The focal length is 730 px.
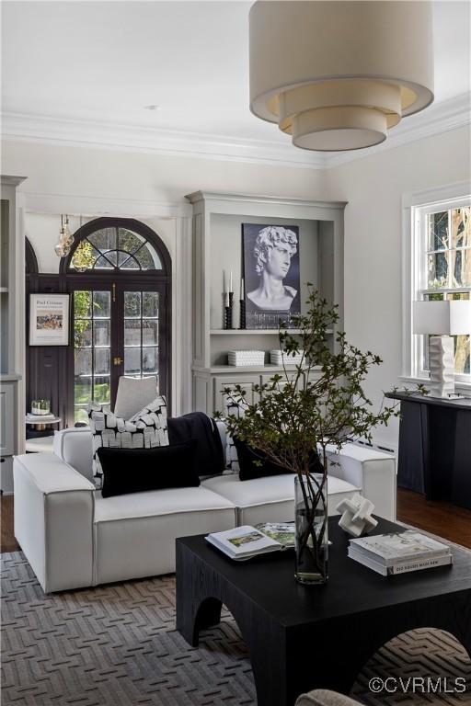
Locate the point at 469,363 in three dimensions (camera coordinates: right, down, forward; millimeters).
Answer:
(1723, 78, 5391)

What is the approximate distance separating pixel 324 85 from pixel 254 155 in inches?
166

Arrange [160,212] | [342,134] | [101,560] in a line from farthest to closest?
[160,212] > [101,560] > [342,134]

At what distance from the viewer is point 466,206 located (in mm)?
5414

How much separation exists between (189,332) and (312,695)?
17.6ft

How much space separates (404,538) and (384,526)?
1.00 feet

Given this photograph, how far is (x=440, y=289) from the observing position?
18.5ft

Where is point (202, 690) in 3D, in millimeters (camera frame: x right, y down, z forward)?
(-111, 1148, 2488)

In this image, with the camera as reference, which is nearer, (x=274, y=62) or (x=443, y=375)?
(x=274, y=62)

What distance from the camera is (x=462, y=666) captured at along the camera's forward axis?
266 cm

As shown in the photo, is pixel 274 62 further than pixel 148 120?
No

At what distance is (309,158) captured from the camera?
6.84 m

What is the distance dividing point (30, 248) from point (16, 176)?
2.82 meters

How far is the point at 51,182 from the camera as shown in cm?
587

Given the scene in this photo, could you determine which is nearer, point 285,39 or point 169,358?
point 285,39

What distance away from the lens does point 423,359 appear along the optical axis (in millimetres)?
5840

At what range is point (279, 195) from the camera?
22.1 ft

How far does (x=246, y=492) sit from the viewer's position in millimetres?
3801

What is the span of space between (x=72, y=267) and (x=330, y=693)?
745 centimetres

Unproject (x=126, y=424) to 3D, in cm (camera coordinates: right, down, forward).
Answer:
(-58, 38, 392)

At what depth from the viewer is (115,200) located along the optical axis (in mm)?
6109

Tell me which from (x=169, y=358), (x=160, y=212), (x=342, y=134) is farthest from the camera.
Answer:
(x=169, y=358)

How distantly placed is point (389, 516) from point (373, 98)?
2400 millimetres
